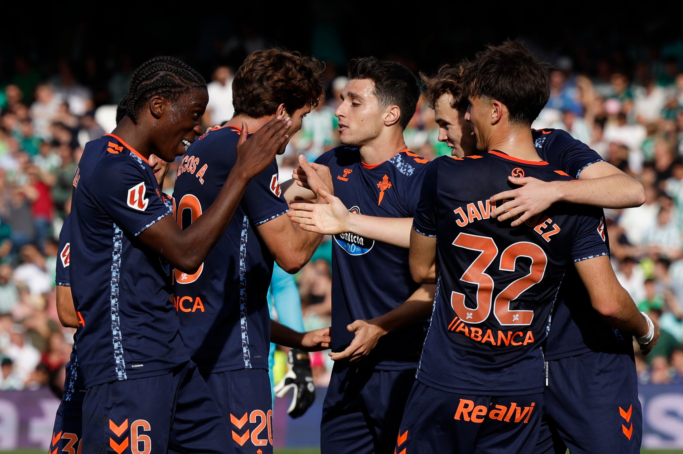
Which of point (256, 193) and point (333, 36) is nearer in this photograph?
point (256, 193)

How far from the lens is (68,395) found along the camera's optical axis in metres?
7.67

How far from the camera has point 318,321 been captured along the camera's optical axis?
20.2 metres

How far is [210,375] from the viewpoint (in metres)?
7.49

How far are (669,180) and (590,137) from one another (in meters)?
1.88

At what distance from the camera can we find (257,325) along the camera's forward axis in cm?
770

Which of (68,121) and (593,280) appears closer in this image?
(593,280)

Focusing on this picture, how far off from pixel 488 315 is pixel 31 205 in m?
18.2

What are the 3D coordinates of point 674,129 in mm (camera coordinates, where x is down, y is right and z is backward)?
(-1724, 5895, -25469)

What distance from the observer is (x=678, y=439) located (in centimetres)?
1608

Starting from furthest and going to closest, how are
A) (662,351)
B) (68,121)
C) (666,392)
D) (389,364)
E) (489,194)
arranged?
1. (68,121)
2. (662,351)
3. (666,392)
4. (389,364)
5. (489,194)

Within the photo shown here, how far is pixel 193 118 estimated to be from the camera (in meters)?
6.82

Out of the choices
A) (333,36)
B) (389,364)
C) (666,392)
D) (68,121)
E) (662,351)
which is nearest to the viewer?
(389,364)

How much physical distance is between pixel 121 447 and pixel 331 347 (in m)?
2.99

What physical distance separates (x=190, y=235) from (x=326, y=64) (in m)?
23.7

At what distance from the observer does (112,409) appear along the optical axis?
20.4ft

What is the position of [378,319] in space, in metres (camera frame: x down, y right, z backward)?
(0.54, 0.22, -8.37)

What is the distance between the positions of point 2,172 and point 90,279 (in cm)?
1885

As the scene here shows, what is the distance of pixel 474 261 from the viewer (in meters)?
6.57

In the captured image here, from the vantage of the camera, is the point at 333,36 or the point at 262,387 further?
the point at 333,36

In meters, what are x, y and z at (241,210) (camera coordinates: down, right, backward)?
(-0.09, -0.53, -7.62)

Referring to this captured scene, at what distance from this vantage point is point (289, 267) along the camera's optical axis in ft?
24.9

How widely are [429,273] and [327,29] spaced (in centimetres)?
2452
